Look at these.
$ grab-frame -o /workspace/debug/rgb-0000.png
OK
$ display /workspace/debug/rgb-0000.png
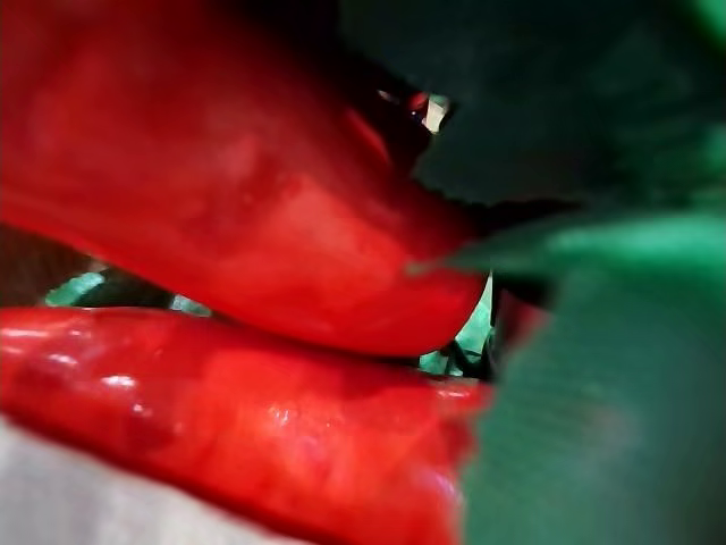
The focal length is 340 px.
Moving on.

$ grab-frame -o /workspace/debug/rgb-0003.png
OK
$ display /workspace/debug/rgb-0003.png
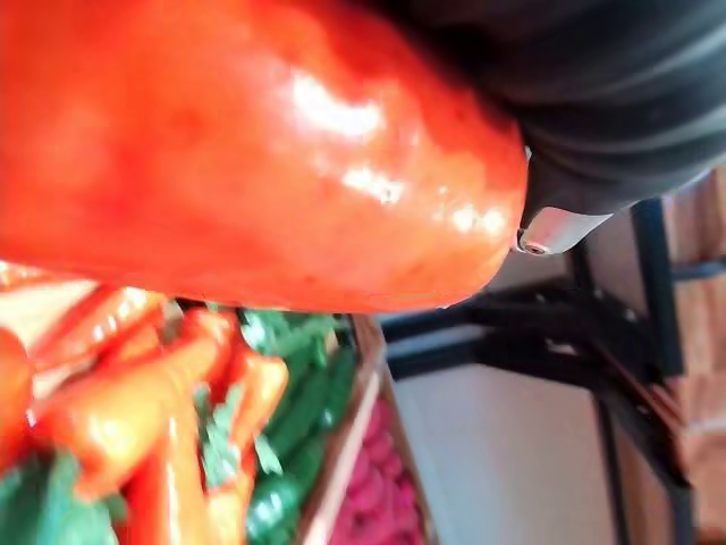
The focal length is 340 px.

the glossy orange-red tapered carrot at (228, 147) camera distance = 5.1 cm
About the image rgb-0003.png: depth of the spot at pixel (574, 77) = 4.9 cm
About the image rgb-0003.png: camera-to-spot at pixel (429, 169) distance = 6.2 cm
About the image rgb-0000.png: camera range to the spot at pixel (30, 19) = 5.8 cm
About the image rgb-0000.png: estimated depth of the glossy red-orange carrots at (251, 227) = 7.7 cm
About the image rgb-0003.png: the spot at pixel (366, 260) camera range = 6.5 cm
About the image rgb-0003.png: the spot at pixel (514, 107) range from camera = 6.1 cm
